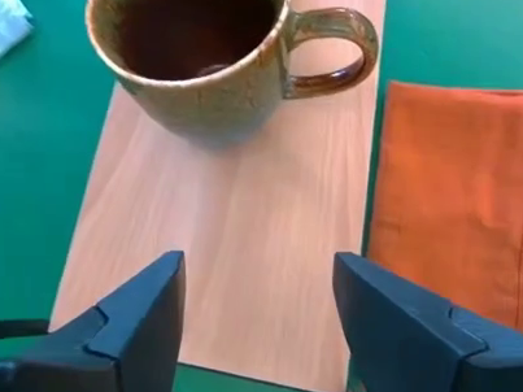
If the brown mug at (196, 27) is pushed straight away from the handle at (338, 22), which way does the brown mug at (196, 27) slide in the image, left or right?
(1) right
(2) left
Answer: 2
If this image were rotated 180 degrees, which side of the gripper would the handle at (338, 22) be on, left or right?
(1) right
(2) left
Answer: 2
